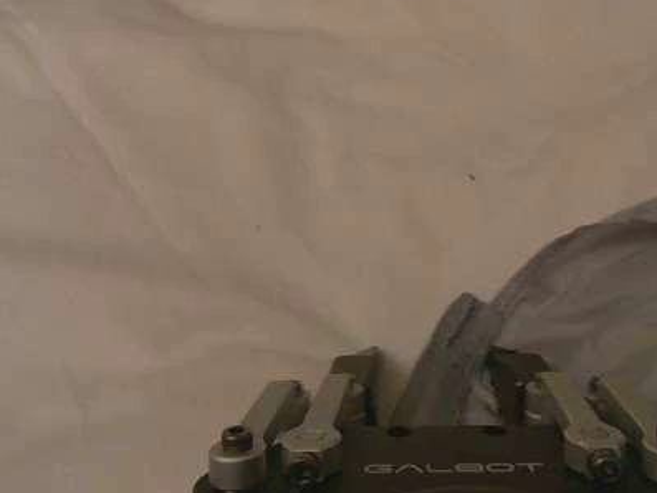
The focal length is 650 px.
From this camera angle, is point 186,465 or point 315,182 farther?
point 315,182

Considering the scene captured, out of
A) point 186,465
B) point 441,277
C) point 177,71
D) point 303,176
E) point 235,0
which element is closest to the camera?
point 186,465

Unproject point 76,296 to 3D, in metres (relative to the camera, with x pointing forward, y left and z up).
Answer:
(0.227, 0.083, -0.016)

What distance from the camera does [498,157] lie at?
265 millimetres

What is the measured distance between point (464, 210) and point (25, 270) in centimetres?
15.7

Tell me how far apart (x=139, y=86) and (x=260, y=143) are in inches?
2.63

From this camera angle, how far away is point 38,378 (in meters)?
0.210

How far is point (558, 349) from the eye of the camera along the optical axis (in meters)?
0.201

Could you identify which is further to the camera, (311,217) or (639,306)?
(311,217)

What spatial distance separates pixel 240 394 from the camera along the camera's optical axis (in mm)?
202

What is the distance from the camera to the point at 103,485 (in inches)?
7.20

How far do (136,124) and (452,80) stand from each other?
144 millimetres

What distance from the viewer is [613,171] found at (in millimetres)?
254

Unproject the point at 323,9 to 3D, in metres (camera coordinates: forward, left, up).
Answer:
(0.347, 0.002, 0.128)

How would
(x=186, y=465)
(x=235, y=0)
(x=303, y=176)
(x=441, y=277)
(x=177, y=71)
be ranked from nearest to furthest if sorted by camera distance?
(x=186, y=465) < (x=441, y=277) < (x=303, y=176) < (x=177, y=71) < (x=235, y=0)

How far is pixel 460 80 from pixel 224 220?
13.6 cm

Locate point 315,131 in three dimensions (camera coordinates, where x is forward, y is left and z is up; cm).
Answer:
(28.1, 0.5, 5.0)

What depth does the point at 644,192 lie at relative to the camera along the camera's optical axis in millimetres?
245

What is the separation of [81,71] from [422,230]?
0.177 meters

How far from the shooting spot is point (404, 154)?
27.0 cm

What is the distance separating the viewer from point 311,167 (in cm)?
26.6

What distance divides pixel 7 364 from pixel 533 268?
0.172 metres

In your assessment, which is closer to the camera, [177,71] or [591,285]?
[591,285]
